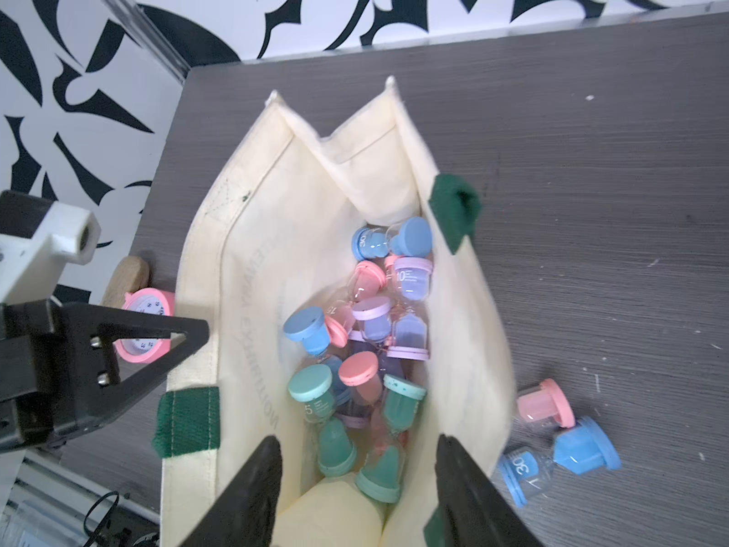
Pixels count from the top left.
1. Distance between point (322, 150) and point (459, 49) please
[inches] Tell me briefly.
The Euclidean distance from point (322, 150) to point (459, 49) measures 15.1 inches.
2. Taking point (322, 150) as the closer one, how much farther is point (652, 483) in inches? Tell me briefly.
With point (322, 150) set to zero depth, point (652, 483) sits at 2.4 inches.
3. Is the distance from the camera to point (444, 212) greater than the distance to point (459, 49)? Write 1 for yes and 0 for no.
0
